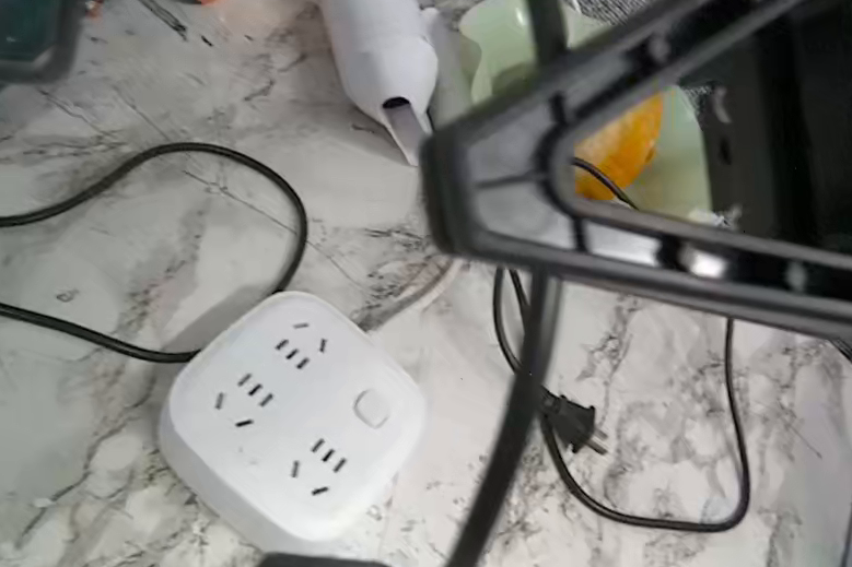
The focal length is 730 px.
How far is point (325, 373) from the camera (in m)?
0.336
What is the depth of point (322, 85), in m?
0.488
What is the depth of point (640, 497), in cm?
43.0
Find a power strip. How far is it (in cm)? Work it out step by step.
Pixel: (294, 414)
Edges: (210, 506), (370, 341)
Size in pixels = √((370 − 210)² + (506 − 341)²) = 230 px
Physical size ≈ 9.7 cm
Distance from the camera = focal length × physical size ÷ size in pixels = 730 × 9.7 ÷ 230 = 30.8 cm
